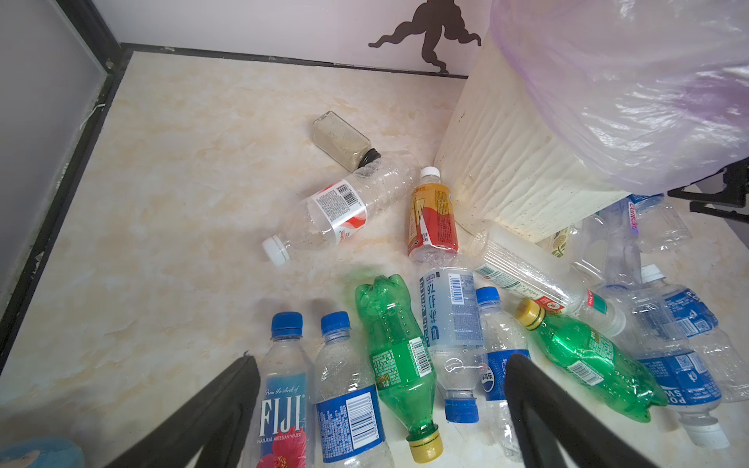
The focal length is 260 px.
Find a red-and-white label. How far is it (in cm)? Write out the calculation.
Pixel: (339, 202)
Edges: (329, 186), (355, 232)
Apparent size = √((355 - 329)² + (232 - 186)²) = 53 px
Actual size ≈ 6.0 cm
Distance = focal length · actual size / apparent size = 260 · 6.0 / 53 = 29.4 cm
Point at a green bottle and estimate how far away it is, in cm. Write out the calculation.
Pixel: (399, 356)
Edges: (375, 376), (430, 362)
Apparent size = √((430 - 375)² + (376 - 362)²) = 57 px
Actual size ≈ 5.4 cm
Distance = focal length · actual size / apparent size = 260 · 5.4 / 57 = 24.6 cm
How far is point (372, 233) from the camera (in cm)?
36.5
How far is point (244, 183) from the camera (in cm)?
36.2
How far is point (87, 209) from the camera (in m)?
0.307
